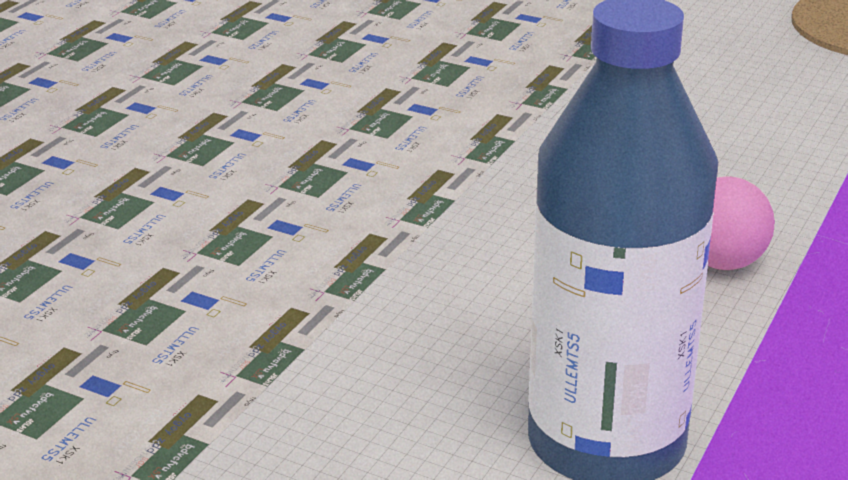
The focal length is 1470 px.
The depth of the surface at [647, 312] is 20.2 in.
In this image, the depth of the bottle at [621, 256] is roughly 19.7 in.
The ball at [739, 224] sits 25.8 in from the camera.
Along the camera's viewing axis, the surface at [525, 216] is 28.5 in out.
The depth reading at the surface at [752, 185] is 26.3 in.
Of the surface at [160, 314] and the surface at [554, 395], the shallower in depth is the surface at [554, 395].
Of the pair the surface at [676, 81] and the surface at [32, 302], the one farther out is the surface at [32, 302].
